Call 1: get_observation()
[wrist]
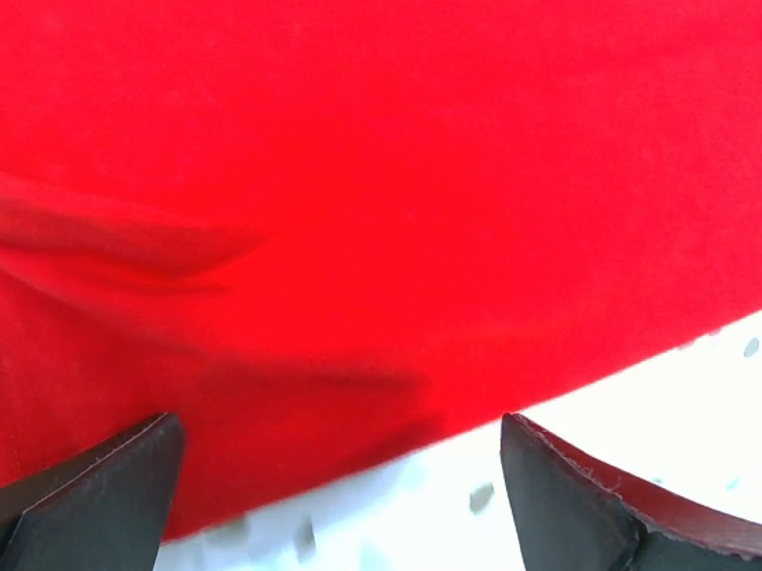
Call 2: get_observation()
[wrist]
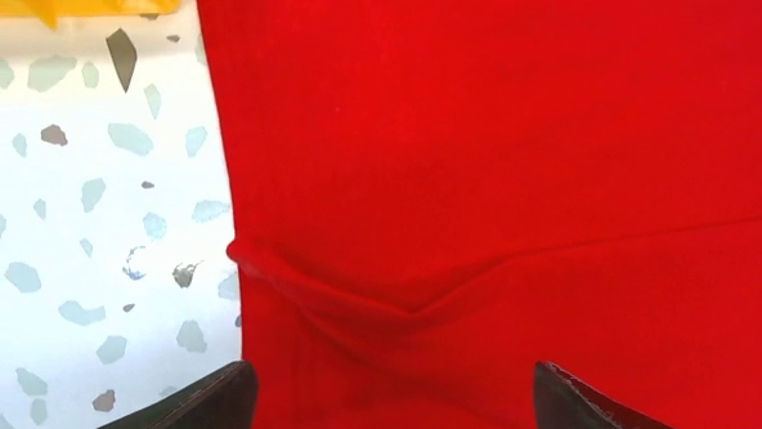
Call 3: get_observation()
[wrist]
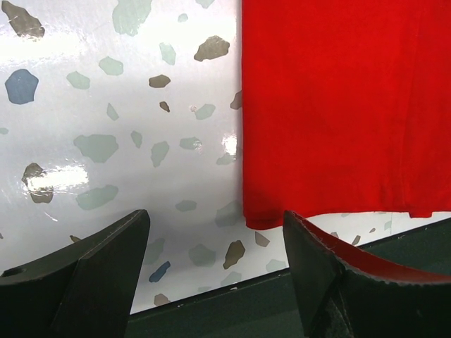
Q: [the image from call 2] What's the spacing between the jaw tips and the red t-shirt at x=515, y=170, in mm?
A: 134 mm
